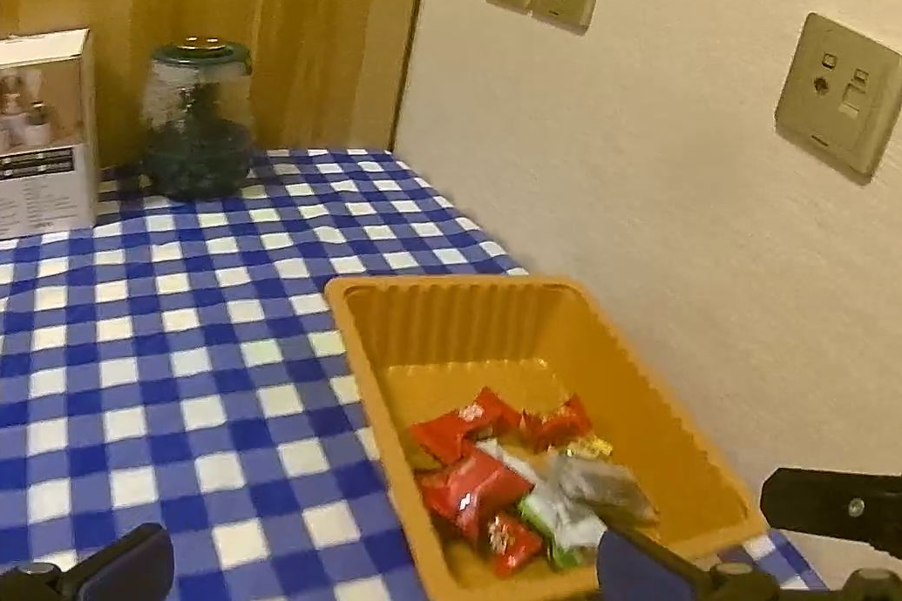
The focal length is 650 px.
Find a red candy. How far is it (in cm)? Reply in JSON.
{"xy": [488, 415], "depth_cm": 42.4}
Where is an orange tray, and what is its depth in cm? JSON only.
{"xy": [425, 341], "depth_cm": 49.9}
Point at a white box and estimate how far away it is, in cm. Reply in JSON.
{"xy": [23, 148], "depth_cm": 52.3}
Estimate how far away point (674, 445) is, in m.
0.401
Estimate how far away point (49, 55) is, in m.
0.488
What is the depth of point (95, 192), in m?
0.614
